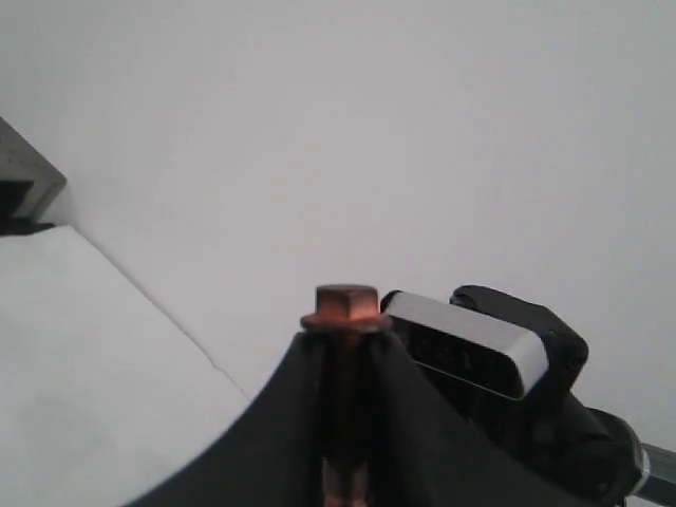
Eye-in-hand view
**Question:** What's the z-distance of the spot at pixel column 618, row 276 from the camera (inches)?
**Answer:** 26.1 inches

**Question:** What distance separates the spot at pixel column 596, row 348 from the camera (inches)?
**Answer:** 26.7 inches

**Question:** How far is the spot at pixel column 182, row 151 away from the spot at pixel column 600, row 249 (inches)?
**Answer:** 22.6 inches

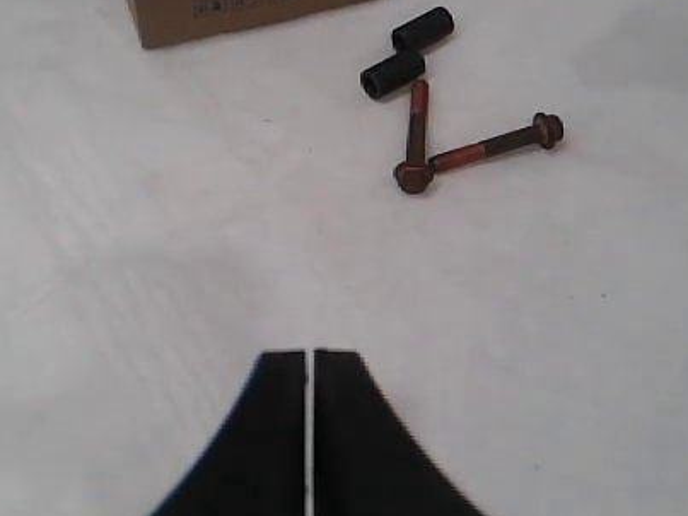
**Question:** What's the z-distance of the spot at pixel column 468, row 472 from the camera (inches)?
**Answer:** 14.6 inches

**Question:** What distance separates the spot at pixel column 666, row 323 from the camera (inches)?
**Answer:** 16.2 inches

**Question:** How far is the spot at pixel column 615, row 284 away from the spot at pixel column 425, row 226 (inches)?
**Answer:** 3.7 inches

